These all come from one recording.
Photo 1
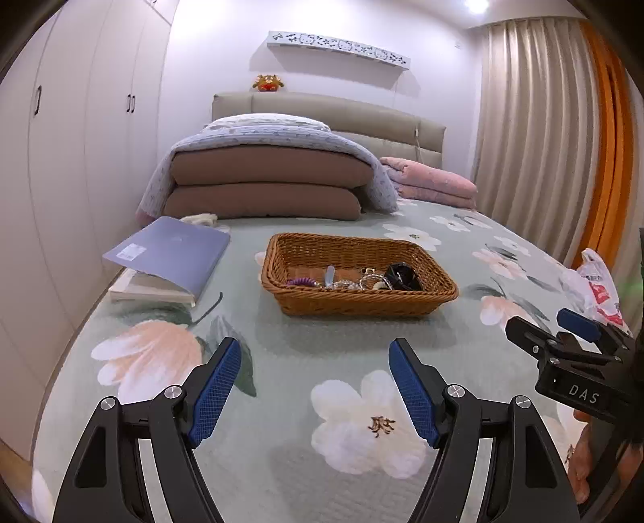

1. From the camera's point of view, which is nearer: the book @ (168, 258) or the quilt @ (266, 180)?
Closer: the book
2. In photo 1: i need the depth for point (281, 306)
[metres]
Close to 0.351m.
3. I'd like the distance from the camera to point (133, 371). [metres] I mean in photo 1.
I'd estimate 0.220m.
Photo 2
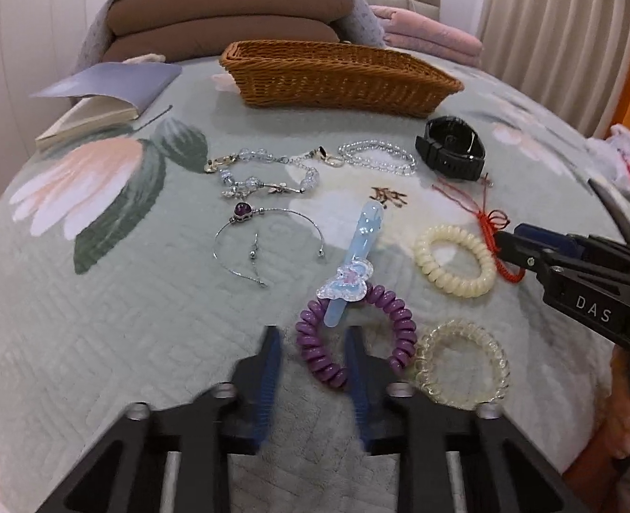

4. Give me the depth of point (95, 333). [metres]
That's 0.110m.
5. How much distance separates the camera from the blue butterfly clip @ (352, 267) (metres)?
The blue butterfly clip @ (352, 267) sits about 0.135m away.
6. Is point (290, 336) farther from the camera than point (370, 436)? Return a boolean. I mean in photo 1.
true
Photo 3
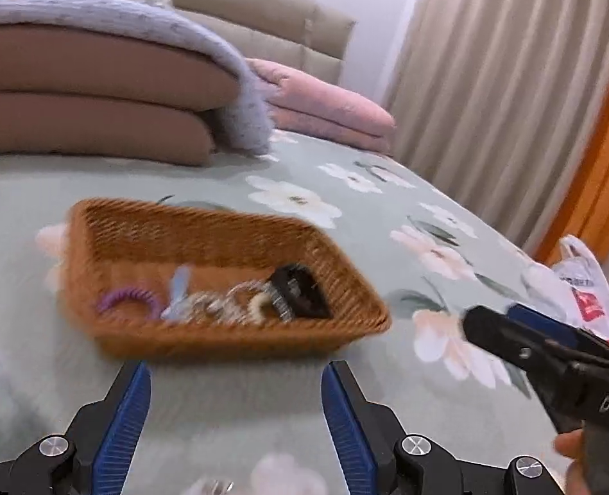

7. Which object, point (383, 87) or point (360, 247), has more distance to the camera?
Looks like point (383, 87).
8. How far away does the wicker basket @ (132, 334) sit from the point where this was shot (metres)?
About 0.233m from the camera.
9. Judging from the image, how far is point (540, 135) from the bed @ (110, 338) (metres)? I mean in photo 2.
About 0.733m.
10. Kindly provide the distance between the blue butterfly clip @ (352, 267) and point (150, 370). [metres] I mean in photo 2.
Estimated: 0.104m.
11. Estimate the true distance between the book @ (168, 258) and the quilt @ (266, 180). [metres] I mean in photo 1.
Somewhere around 0.416m.
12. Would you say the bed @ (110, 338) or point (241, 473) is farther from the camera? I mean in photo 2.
That's the bed @ (110, 338).
